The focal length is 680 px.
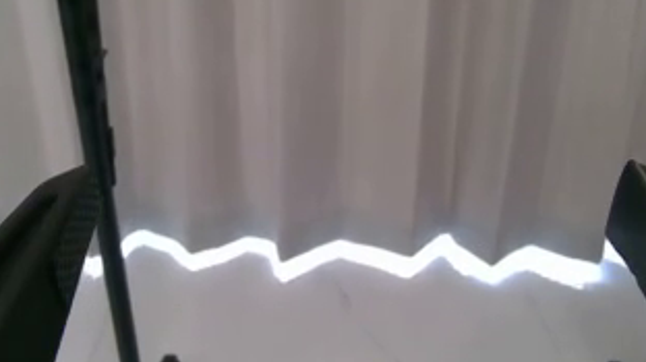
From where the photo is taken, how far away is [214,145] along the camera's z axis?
1.332m

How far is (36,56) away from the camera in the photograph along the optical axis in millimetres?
1250

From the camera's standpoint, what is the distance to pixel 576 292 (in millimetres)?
1316

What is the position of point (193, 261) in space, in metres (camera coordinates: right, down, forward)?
(-0.261, 0.164, 1.348)

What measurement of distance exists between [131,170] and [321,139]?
396mm

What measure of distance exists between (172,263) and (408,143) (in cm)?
52.3

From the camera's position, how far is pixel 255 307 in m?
1.236

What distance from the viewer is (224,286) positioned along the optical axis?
4.218 ft

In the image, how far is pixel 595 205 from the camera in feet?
4.430

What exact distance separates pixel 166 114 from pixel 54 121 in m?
0.217

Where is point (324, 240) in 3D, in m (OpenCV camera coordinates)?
(0.001, 0.128, 1.426)

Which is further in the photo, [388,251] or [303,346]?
[388,251]

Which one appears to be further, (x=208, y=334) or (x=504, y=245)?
(x=504, y=245)

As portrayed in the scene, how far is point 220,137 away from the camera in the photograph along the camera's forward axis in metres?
1.330

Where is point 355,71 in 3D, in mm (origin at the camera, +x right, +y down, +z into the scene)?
(58, -201, 1259)

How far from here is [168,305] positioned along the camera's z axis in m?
1.229

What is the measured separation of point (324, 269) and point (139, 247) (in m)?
0.383

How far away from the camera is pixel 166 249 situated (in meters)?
1.384

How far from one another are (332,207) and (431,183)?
209 millimetres

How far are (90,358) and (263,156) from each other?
1.639 ft

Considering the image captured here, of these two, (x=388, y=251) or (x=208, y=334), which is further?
(x=388, y=251)
